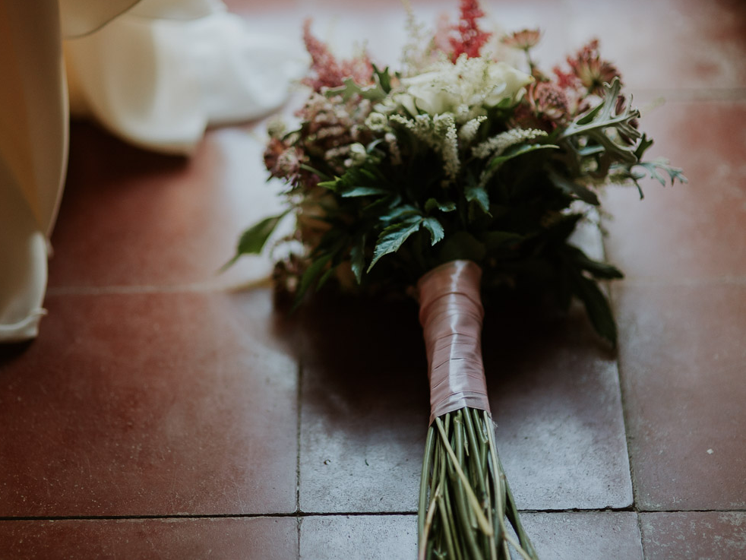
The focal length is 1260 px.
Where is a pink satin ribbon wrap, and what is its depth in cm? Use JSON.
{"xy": [453, 337], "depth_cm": 85.8}
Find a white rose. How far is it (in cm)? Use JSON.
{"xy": [463, 89], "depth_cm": 84.4}
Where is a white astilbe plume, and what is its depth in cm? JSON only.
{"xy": [415, 37], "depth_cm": 90.1}
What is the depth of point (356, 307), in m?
0.96
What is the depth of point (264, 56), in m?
1.14
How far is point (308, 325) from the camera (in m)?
0.96
